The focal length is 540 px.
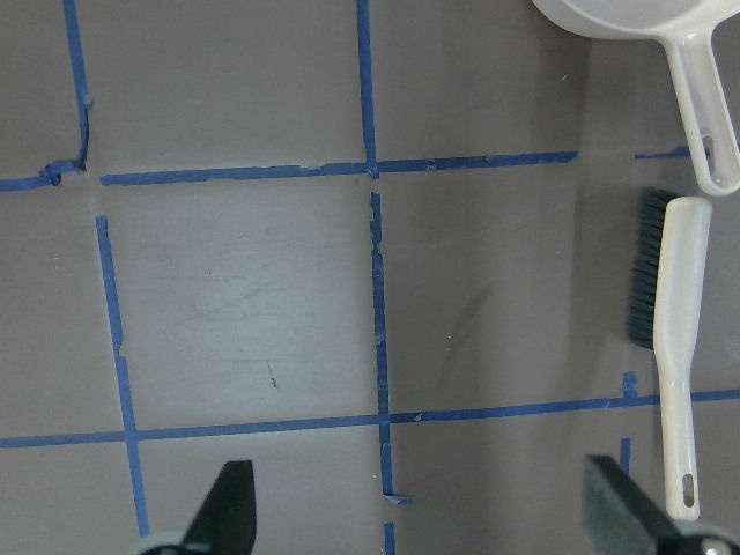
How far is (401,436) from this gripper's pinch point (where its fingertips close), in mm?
374

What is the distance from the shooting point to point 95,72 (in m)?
0.445

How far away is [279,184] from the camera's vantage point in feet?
1.543

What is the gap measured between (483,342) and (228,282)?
0.244 metres

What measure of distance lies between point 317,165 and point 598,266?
27.4 centimetres

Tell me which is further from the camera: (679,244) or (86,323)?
(86,323)

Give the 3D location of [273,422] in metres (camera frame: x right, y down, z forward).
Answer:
(-0.095, 0.137, 0.513)

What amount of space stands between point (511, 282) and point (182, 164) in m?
0.313

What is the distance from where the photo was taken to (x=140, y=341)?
49.1 centimetres

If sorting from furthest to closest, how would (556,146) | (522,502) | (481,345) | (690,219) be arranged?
(522,502) → (481,345) → (556,146) → (690,219)

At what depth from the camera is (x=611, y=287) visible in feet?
1.651

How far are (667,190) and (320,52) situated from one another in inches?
13.12

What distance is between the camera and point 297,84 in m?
0.455

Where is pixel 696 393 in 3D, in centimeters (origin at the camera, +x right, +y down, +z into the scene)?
(32.0, 11.3, 52.9)

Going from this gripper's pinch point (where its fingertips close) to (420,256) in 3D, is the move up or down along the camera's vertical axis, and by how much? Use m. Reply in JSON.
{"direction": "up", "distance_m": 0.079}

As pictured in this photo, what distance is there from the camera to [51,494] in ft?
1.690

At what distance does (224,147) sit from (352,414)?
10.69 inches

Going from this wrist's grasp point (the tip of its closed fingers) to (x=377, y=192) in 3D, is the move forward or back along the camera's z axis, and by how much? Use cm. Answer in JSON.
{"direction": "forward", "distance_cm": 31.6}

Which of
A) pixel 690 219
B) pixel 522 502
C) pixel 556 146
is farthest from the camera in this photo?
pixel 522 502

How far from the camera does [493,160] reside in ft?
1.561

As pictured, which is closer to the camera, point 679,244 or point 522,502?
point 679,244

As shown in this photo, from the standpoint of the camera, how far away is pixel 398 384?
51.2 centimetres

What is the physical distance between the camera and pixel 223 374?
0.501 m

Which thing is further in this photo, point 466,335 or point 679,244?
point 466,335

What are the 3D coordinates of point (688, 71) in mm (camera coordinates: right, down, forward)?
(237, -157, 401)

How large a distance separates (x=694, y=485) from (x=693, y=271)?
0.594 feet

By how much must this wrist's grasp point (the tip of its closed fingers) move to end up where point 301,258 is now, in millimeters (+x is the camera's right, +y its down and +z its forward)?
(-77, -77, 324)
